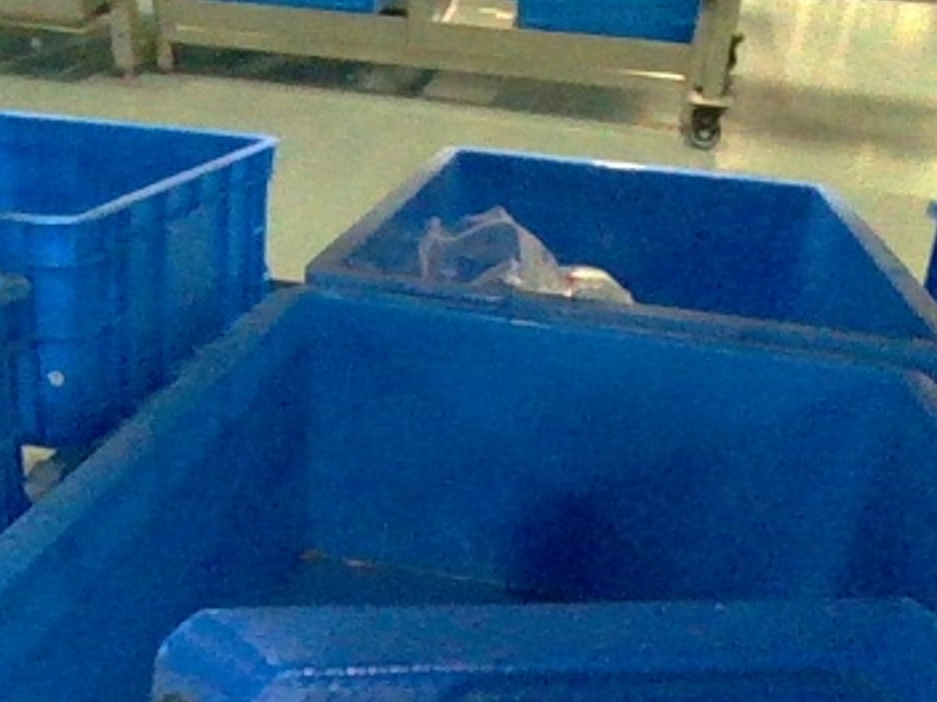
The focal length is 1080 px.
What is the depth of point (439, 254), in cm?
79.0
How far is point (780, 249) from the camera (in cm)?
94.1
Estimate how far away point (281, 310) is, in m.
0.53
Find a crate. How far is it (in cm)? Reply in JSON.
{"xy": [823, 292], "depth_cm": 82.5}
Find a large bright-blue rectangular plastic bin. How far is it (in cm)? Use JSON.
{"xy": [284, 465], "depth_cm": 55.3}
